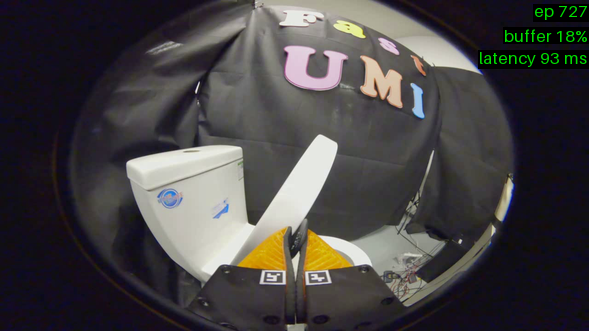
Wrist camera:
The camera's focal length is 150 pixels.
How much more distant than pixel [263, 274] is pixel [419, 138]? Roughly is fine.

0.68 m, approximately.

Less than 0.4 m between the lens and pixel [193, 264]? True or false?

true

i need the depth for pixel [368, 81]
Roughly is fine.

Maybe 0.58 m.

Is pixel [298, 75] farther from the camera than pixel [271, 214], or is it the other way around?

The more distant is pixel [298, 75].

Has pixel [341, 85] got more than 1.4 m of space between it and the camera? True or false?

false

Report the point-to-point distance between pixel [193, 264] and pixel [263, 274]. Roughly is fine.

The distance is about 0.32 m.

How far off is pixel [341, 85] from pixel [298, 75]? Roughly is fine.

It's about 0.21 m.

